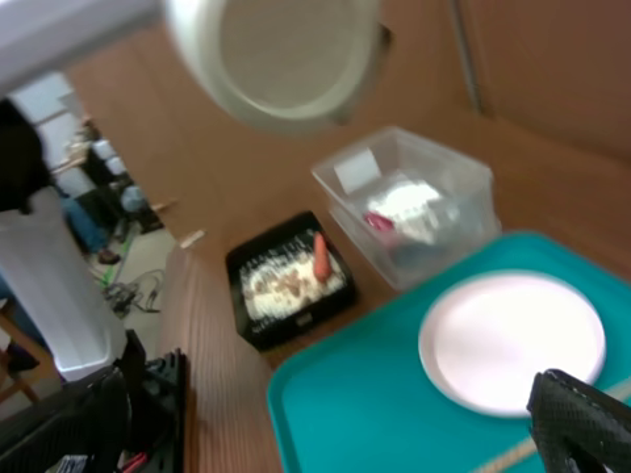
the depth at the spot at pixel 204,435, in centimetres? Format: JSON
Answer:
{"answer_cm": 52.5}
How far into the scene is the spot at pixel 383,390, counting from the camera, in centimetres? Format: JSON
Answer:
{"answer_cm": 47.5}
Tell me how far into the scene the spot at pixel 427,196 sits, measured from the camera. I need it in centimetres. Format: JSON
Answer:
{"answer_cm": 72.7}
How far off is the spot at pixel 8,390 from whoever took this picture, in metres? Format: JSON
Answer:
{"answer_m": 1.569}
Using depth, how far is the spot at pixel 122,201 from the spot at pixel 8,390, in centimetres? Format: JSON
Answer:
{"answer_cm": 166.7}
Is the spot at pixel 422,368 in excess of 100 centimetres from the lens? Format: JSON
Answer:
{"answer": false}
